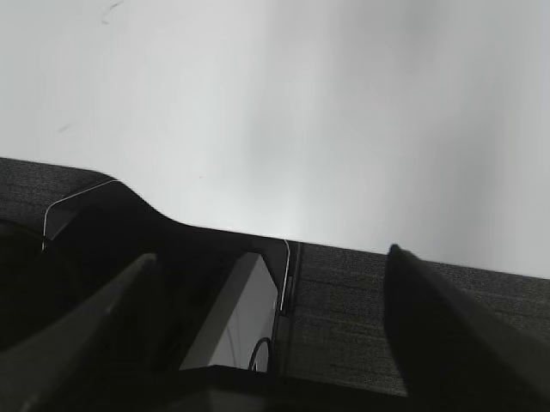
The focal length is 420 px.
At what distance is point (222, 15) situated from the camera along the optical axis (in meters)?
0.231

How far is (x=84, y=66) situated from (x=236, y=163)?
102 mm

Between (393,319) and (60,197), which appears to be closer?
(393,319)

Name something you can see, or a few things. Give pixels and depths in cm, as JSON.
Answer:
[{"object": "dark textured floor", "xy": [344, 317], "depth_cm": 92.9}]

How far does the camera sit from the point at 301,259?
91.7 cm

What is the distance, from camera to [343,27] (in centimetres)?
22.6

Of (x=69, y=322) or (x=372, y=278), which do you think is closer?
(x=69, y=322)

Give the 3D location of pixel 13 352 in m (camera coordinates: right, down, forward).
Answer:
(-0.046, 0.028, 0.074)

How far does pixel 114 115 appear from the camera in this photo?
0.244 meters

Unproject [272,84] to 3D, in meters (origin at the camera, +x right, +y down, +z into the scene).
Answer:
(-0.002, -0.059, 0.234)

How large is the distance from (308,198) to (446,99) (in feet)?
0.298

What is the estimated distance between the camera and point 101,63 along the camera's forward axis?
0.788 feet

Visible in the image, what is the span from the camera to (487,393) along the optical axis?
6.8 cm

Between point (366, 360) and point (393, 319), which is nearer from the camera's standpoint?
point (393, 319)

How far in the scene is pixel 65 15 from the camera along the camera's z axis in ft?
0.780

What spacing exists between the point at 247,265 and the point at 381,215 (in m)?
0.508

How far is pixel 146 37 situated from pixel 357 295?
79.3cm

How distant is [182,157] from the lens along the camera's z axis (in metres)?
0.244
